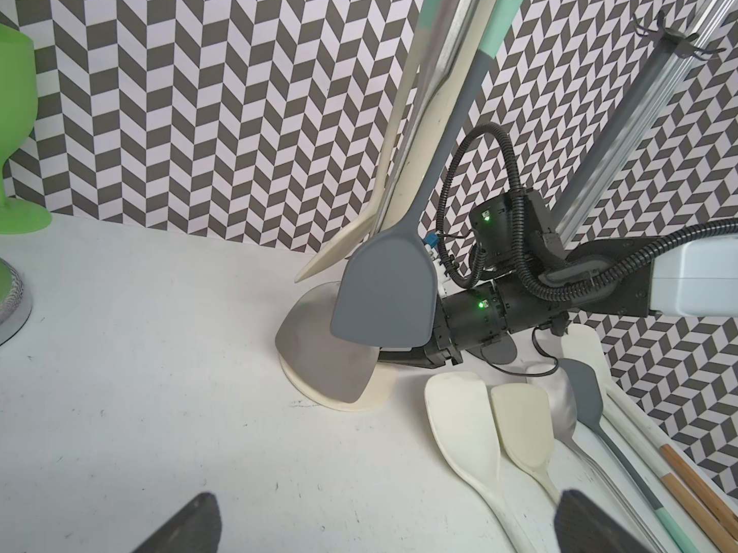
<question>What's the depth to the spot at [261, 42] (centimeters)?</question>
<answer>Approximately 42.3 centimeters</answer>
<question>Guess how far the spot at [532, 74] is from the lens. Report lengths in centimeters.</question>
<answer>Approximately 57.7 centimeters</answer>
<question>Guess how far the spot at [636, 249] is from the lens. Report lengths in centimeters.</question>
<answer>Approximately 26.9 centimeters</answer>
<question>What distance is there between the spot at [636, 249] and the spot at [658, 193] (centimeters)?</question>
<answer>Approximately 55.9 centimeters</answer>
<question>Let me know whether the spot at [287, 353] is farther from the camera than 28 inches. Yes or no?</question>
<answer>No</answer>
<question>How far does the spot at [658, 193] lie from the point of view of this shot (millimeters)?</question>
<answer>Approximately 681 millimeters</answer>
